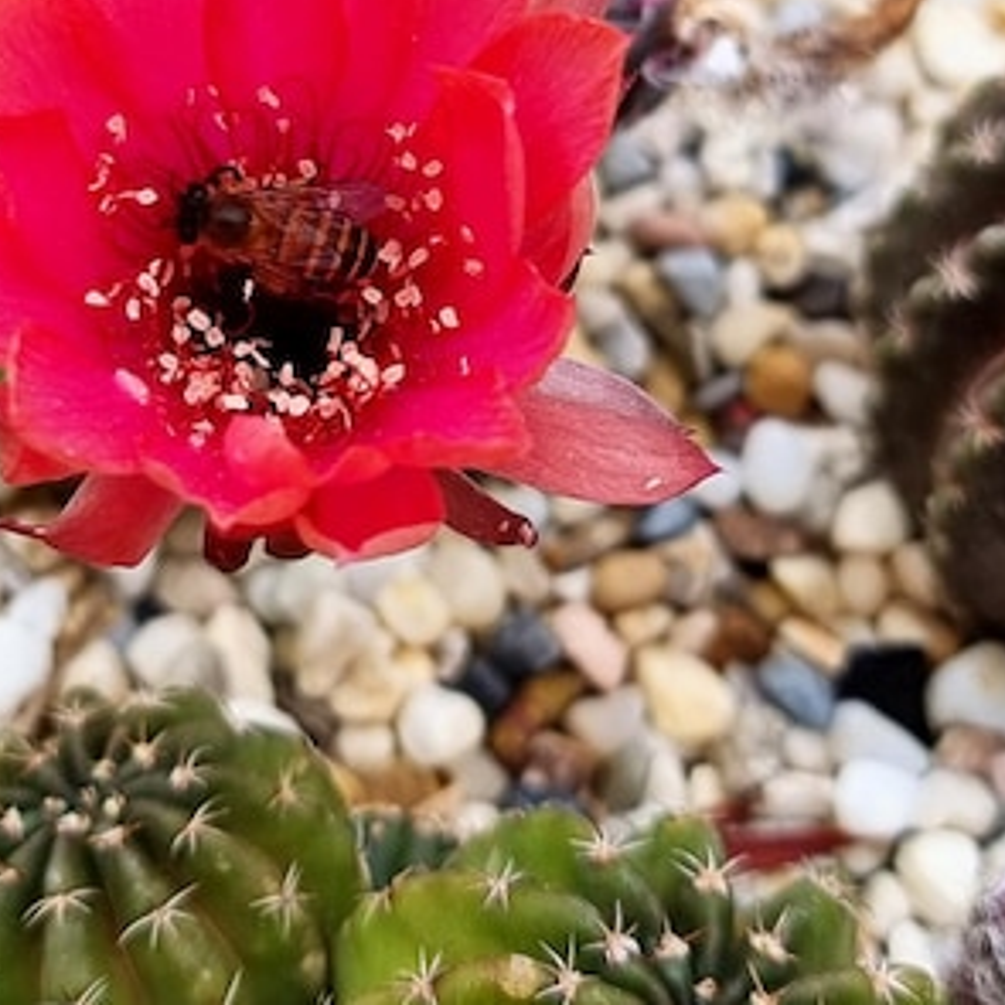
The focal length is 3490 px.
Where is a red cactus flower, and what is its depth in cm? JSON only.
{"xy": [264, 195], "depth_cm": 21.4}
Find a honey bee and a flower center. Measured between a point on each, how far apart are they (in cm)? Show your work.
Honey bee: at (284, 229), depth ≈ 21.2 cm
Flower center: at (277, 281), depth ≈ 21.5 cm
Difference across the image ≈ 0.3 cm
Depth difference = 21.5 - 21.2 = 0.3 cm
Total distance = √(difference across the image² + depth difference²) = √(0.3² + 0.3²) = 0.4 cm
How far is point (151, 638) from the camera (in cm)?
25.5
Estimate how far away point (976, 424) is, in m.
0.240
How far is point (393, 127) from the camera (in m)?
0.214
